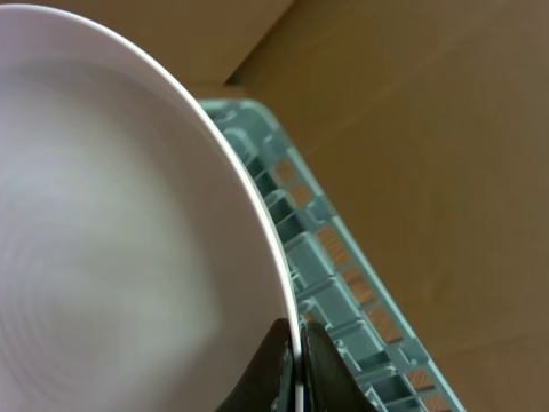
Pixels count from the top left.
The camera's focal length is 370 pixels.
The depth of the surface at column 439, row 340 is 549 mm.
The surface at column 112, row 166 lies at roughly 139 mm from the camera.
Measured point to point, the surface at column 423, row 45 and the surface at column 439, row 340 are 422 mm apart.
From where the picture was taken, the surface at column 412, row 176 is about 508 mm away.
Straight-line distance, the surface at column 412, row 176 to the surface at column 480, row 54: 171 mm.
